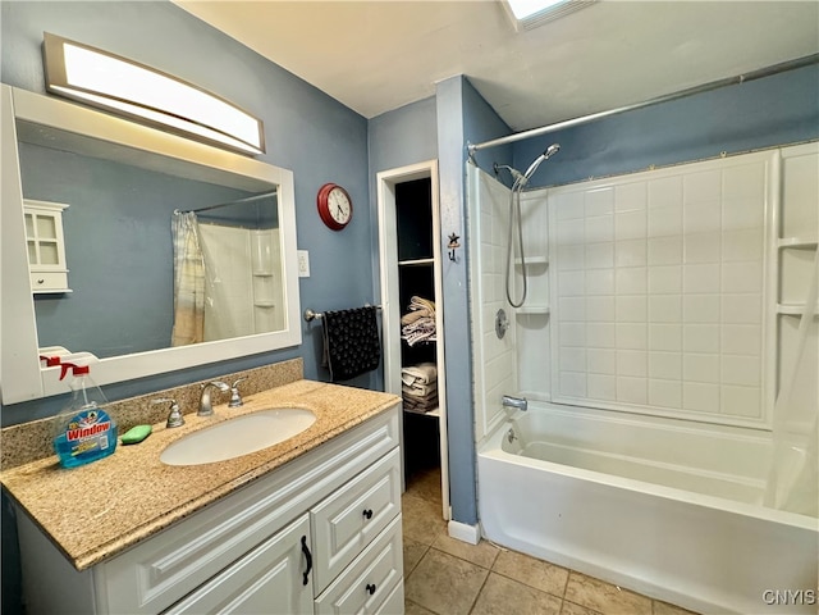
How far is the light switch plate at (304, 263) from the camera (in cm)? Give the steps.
Edges: (302, 249), (304, 278)
Real size: about 13.4 cm
Size in pixels = sqrt((304 - 302)^2 + (278 - 249)^2) = 29 px
Focal length: about 330 px
Depth = focal length * real size / size in pixels = 330 * 13.4 / 29 = 152.5 cm
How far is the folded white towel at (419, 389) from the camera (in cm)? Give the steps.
Edges: (402, 390), (437, 389)
Real size: about 21.2 cm
Size in pixels = sqrt((437 - 402)^2 + (390 - 389)^2) = 35 px
Depth = focal length * real size / size in pixels = 330 * 21.2 / 35 = 199.9 cm
